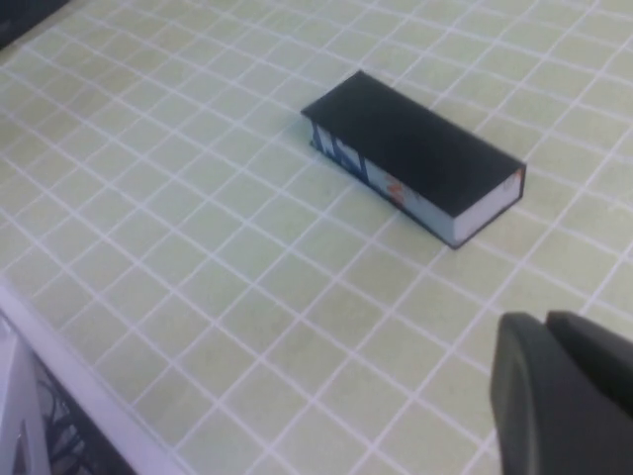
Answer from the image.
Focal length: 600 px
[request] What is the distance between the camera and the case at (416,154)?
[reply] About 0.44 m.
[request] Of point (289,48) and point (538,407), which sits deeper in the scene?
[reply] Point (289,48).
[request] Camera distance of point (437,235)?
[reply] About 0.43 m.
